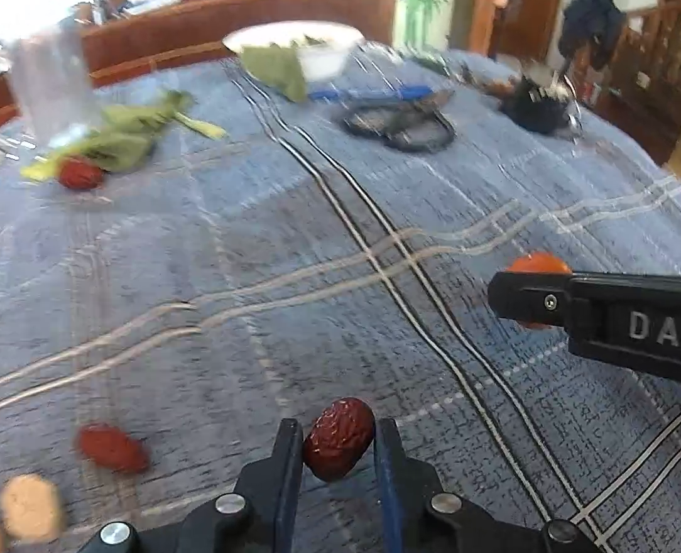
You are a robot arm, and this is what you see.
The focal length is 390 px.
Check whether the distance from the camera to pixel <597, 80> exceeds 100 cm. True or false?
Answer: true
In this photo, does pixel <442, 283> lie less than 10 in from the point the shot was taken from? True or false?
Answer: true
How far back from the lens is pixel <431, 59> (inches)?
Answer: 19.0 in or so.
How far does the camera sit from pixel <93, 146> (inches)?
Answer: Estimated at 10.4 in.
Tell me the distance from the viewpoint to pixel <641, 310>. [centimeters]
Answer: It's about 6.5 cm away.
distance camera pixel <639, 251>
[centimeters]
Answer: It's 22.4 cm away.
